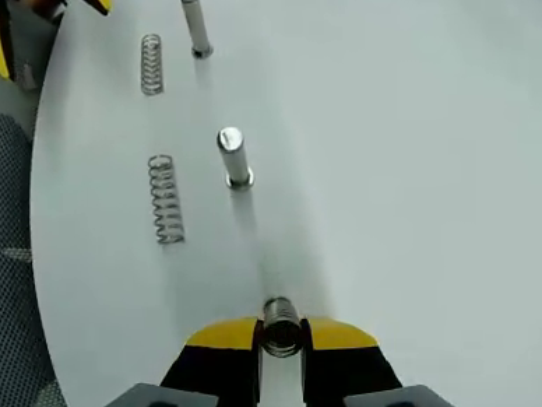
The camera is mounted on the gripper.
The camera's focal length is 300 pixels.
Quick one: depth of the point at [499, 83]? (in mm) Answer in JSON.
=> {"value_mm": 206}
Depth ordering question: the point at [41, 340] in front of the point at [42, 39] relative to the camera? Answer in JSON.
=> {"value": true}
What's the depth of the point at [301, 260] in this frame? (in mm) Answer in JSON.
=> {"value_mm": 166}
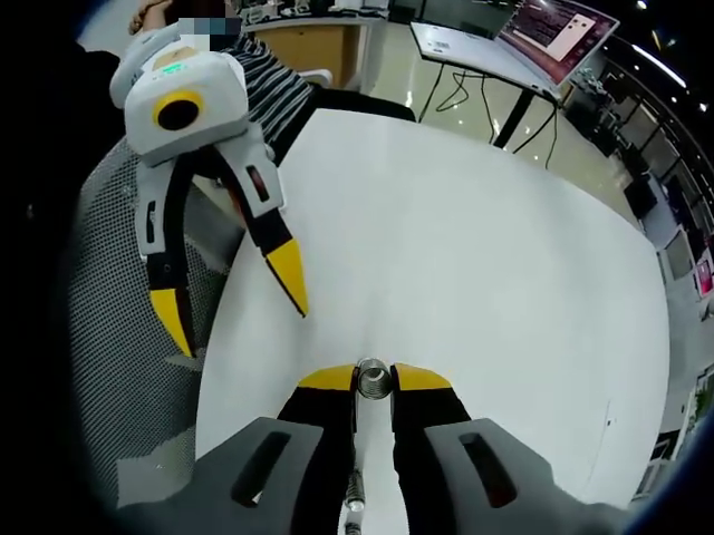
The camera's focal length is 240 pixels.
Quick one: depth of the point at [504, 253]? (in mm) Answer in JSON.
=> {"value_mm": 257}
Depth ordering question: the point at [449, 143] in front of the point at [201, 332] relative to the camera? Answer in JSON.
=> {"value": false}
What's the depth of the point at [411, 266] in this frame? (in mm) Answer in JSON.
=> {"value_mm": 239}
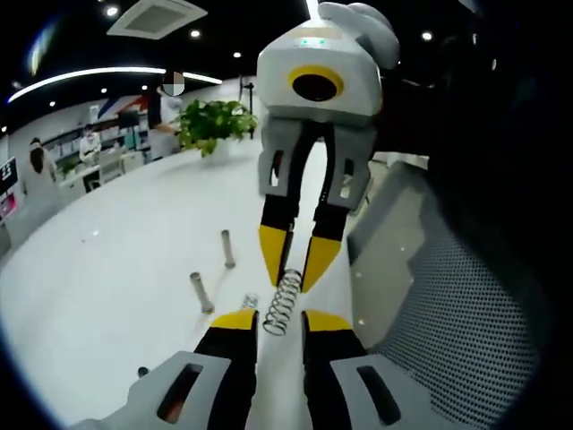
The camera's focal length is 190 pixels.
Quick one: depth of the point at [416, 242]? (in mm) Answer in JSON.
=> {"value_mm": 184}
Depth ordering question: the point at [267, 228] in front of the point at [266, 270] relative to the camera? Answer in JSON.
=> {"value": true}
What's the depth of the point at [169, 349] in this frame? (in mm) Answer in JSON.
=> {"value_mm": 139}
